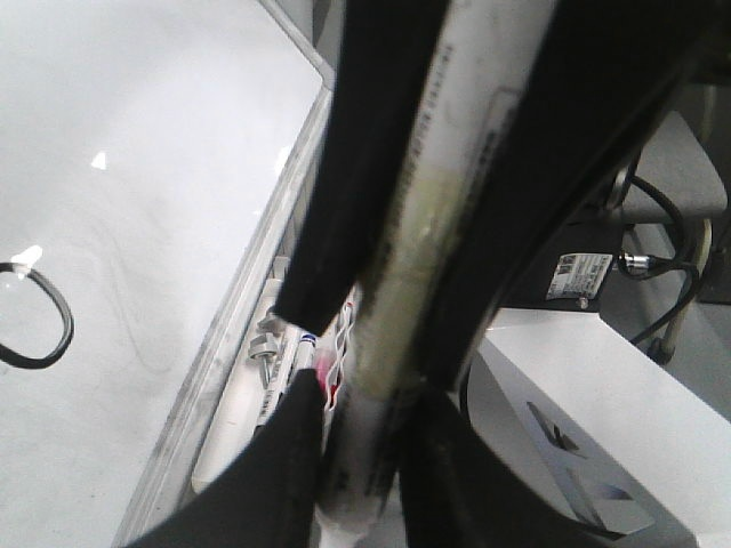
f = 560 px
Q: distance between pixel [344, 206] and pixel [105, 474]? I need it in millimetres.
approx. 198 millimetres

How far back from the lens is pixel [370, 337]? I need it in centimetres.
approx. 9.4 centimetres

